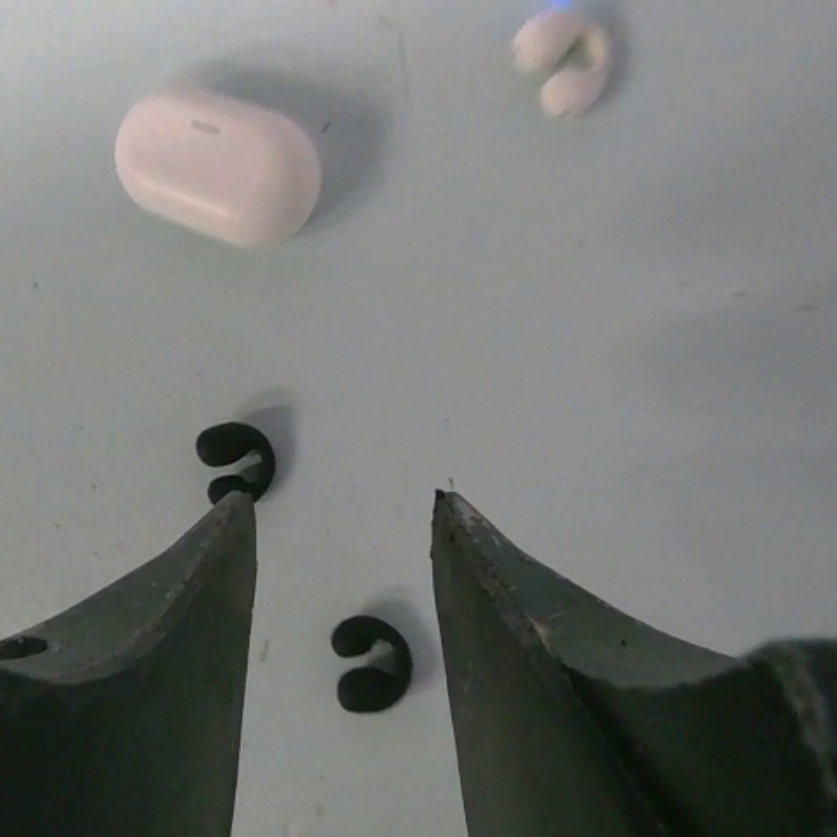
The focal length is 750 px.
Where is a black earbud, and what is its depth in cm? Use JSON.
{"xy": [374, 687], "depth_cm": 21.2}
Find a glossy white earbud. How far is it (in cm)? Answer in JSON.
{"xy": [537, 51], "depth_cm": 20.1}
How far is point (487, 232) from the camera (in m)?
0.212
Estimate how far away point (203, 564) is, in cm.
10.3
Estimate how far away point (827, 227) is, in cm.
18.6
